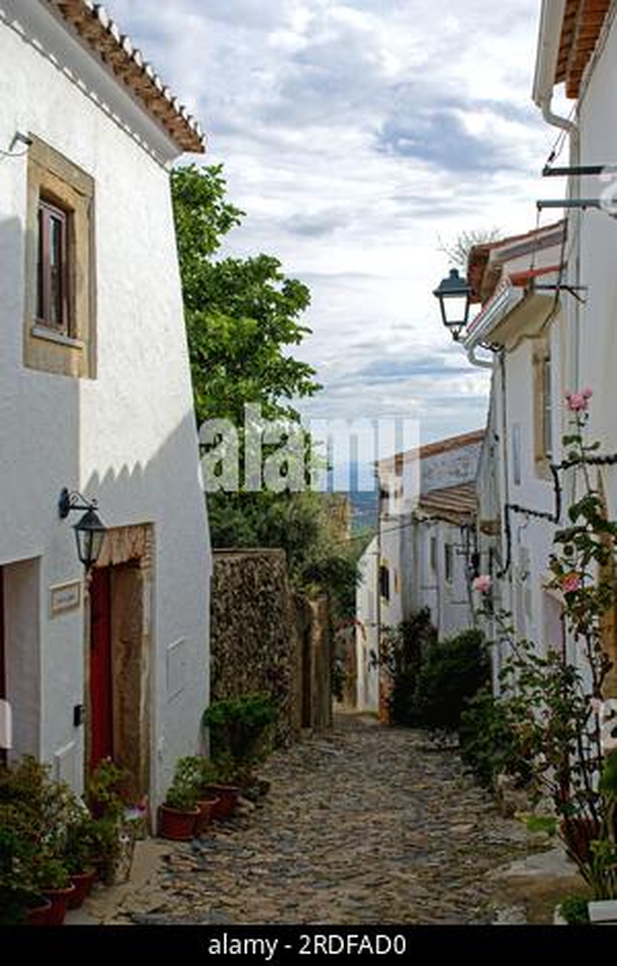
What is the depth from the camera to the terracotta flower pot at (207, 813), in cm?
1092.2
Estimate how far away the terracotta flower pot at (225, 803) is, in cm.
1149.2
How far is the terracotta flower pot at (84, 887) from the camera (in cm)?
768.4
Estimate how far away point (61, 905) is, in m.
7.049
